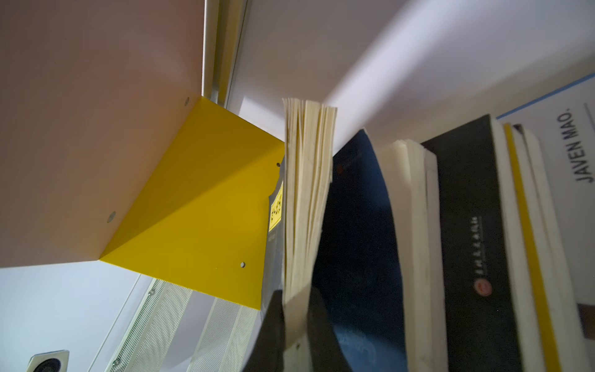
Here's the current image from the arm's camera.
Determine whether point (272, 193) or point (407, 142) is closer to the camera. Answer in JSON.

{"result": "point (407, 142)"}

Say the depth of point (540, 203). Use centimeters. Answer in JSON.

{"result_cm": 10.1}

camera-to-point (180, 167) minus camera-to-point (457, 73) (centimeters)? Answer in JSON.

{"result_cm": 4.5}

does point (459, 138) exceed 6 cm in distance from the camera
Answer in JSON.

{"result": true}

